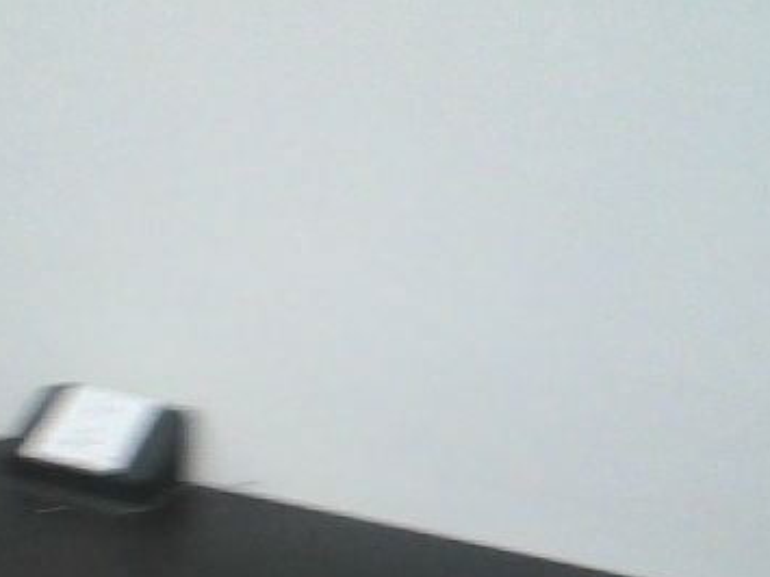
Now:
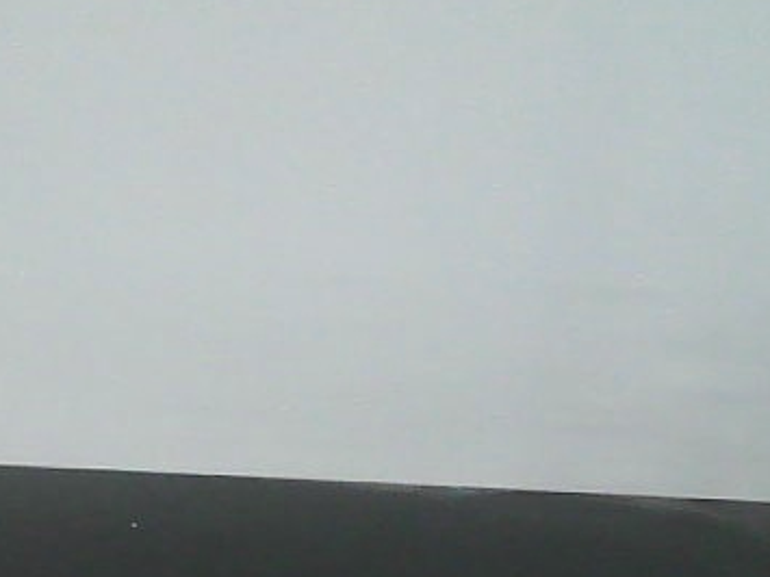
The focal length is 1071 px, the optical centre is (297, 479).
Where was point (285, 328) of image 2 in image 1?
[628, 428]
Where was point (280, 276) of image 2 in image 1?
[632, 378]
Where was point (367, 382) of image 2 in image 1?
[706, 493]
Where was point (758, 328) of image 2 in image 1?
out of view
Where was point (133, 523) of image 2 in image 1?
out of view
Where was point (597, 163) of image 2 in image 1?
out of view
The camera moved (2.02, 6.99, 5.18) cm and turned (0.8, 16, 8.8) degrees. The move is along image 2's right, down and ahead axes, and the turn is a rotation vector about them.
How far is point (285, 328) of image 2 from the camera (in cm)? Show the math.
Match in image 1: (628, 428)
Lens distortion: small
With the camera's turn undone = (628, 428) rotated by (-0.8, -16, -8.8) degrees = (310, 419)
Parallax in y = 419 - 328 = 91 px
Pixels from centre = 419 - 479 = -60 px
Depth = (focal length * move down - pixels from centre * move ahead) / parallax = (1071 * 6.99 - (-60) * 5.18) / 91 = (7486.29 - (-310.8)) / 91 = 7797.09 / 91 = 85.7 cm
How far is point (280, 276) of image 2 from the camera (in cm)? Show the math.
Match in image 1: (632, 378)
Lens distortion: small
With the camera's turn undone = (632, 378) rotated by (-0.8, -16, -8.8) degrees = (306, 372)
Parallax in y = 372 - 276 = 96 px
Pixels from centre = 372 - 479 = -107 px
Depth = (focal length * move down - pixels from centre * move ahead) / parallax = (1071 * 6.99 - (-107) * 5.18) / 96 = (7486.29 - (-554.26)) / 96 = 8040.55 / 96 = 83.8 cm
